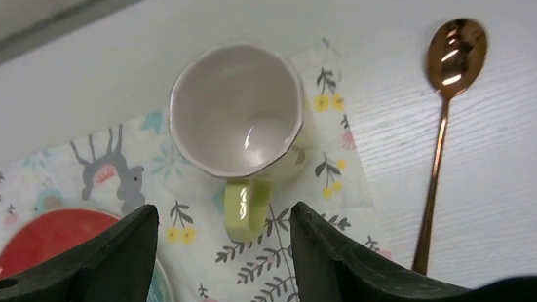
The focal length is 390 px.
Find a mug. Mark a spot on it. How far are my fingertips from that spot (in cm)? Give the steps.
Where the fingertips would meet: pixel (223, 212), depth ≈ 14.9 cm
Mug: pixel (238, 101), depth ≈ 27.3 cm
Ahead = object depth - fingertip depth = 27.3 - 14.9 = 12.4 cm
Right of the fingertips ≈ 0.6 cm
Down from the fingertips ≈ -6.2 cm
Total distance = √(ahead² + right² + down²) = √(12.4² + 0.6² + (-6.2)²) = 13.9 cm
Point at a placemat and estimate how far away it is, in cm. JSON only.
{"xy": [236, 290], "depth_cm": 31.5}
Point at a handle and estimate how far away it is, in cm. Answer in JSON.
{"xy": [247, 196], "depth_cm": 22.7}
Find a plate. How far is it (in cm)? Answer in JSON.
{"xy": [57, 230], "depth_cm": 36.1}
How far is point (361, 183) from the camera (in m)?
0.300
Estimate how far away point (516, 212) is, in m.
0.266
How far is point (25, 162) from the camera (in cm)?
40.9
